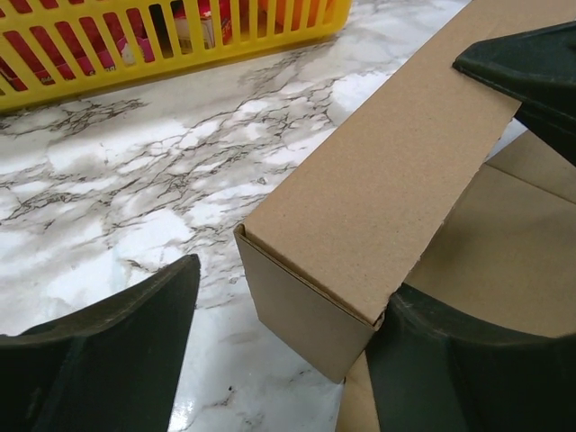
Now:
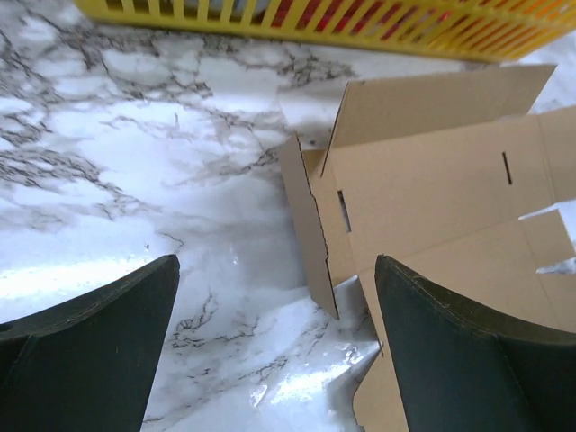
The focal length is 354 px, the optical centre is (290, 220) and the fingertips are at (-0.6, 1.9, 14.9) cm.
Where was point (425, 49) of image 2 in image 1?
[226, 53]
